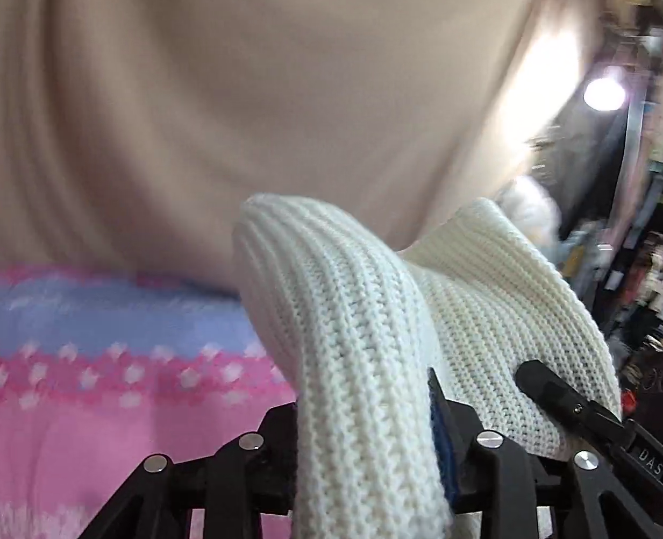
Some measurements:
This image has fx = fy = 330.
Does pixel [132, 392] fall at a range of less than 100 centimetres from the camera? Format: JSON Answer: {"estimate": true}
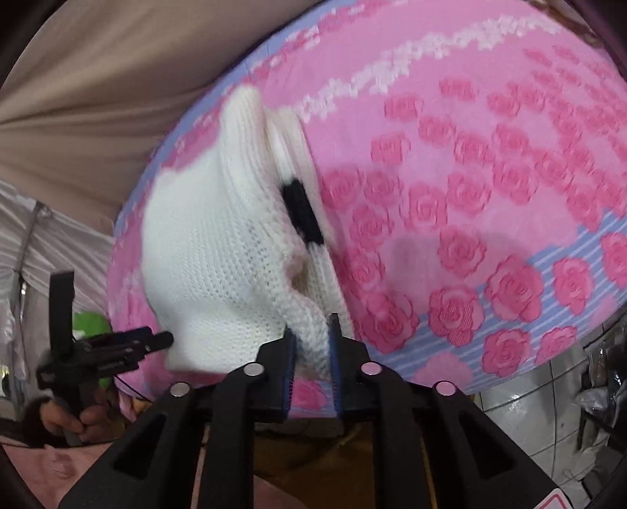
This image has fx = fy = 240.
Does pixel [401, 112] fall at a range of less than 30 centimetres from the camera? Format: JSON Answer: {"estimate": true}
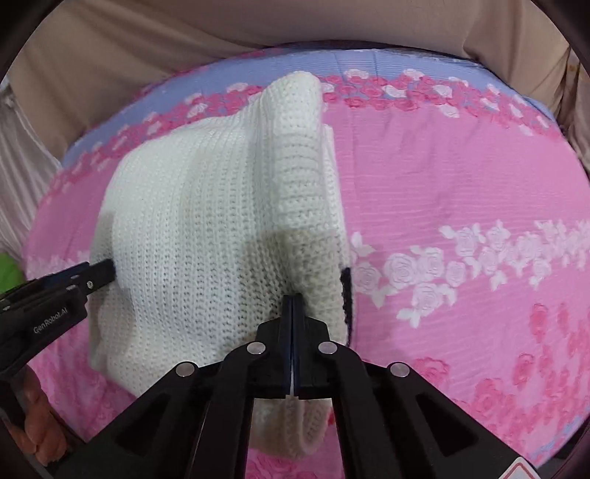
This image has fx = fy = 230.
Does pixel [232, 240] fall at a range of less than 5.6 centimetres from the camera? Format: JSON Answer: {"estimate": false}
